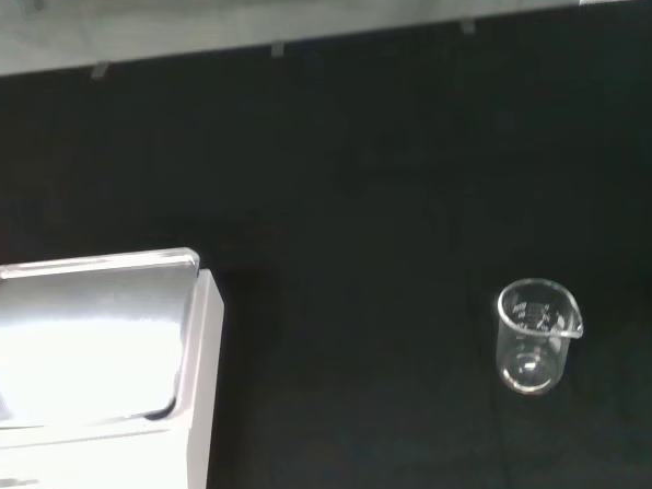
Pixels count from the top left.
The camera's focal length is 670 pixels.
depth check: the spot at pixel (x=412, y=476) beyond the spot at pixel (x=116, y=105)? Write 1 for yes and 0 for no.
Answer: 0
depth check: the spot at pixel (x=515, y=294) beyond the spot at pixel (x=219, y=315)? Write 1 for yes and 0 for no.
Answer: 0
depth check: the spot at pixel (x=89, y=434) beyond the spot at pixel (x=162, y=123)? Write 1 for yes and 0 for no.
Answer: 0
depth of the spot at pixel (x=214, y=131)
Tell me briefly.
Answer: Around 829 millimetres.
Determine the distance from the spot at pixel (x=162, y=123) to the spot at pixel (x=89, y=434). Tell me briefly.
Answer: Somewhere around 489 millimetres.
